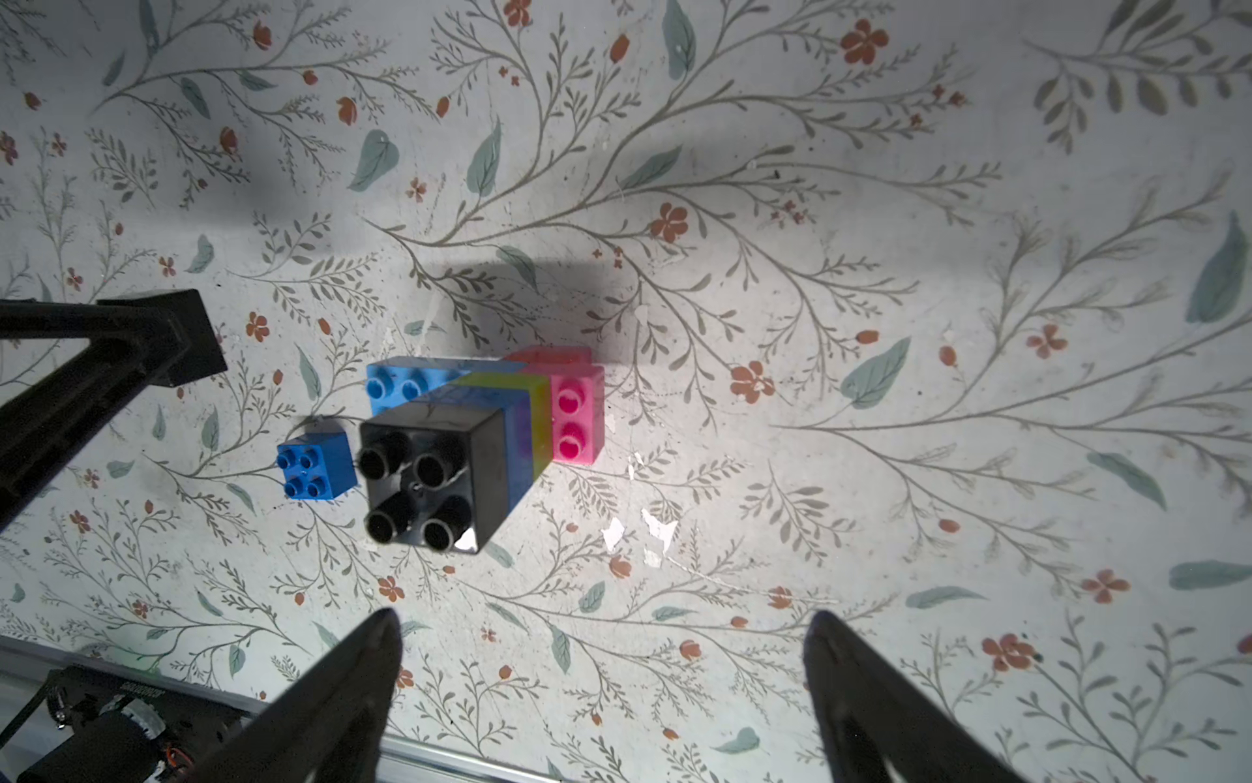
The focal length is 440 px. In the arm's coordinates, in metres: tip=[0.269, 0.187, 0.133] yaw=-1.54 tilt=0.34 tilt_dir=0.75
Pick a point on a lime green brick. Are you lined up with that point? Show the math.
Lime green brick: at (532, 384)
Going straight down, the gripper lands at: (670, 439)
Error right in the image ≈ -0.041 m
Error up in the image ≈ 0.037 m
Image right, in the arm's axes = (cos(yaw), sin(yaw)) = (cos(-1.54), sin(-1.54)) = (0.031, -1.000)
Image up, in the arm's axes = (-sin(yaw), cos(yaw)) = (1.000, 0.031)
Move = error right × image right + error up × image up = -0.041 × (0.031, -1.000) + 0.037 × (1.000, 0.031) = (0.036, 0.042) m
Target = tip + move = (0.269, 0.187) + (0.036, 0.042) = (0.305, 0.229) m
Length of the move = √(0.036² + 0.042²) = 0.055 m
Lined up (within 0.02 m)? 0.055 ≥ 0.02, so no
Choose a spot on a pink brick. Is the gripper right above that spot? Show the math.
Pink brick: at (576, 379)
Going straight down, the gripper lands at: (670, 439)
Error right in the image ≈ -0.030 m
Error up in the image ≈ 0.037 m
Image right, in the arm's axes = (cos(yaw), sin(yaw)) = (cos(-1.54), sin(-1.54)) = (0.031, -1.000)
Image up, in the arm's axes = (-sin(yaw), cos(yaw)) = (1.000, 0.031)
Move = error right × image right + error up × image up = -0.030 × (0.031, -1.000) + 0.037 × (1.000, 0.031) = (0.036, 0.031) m
Target = tip + move = (0.269, 0.187) + (0.036, 0.031) = (0.305, 0.218) m
Length of the move = √(0.036² + 0.031²) = 0.048 m
Lined up (within 0.02 m)? 0.048 ≥ 0.02, so no
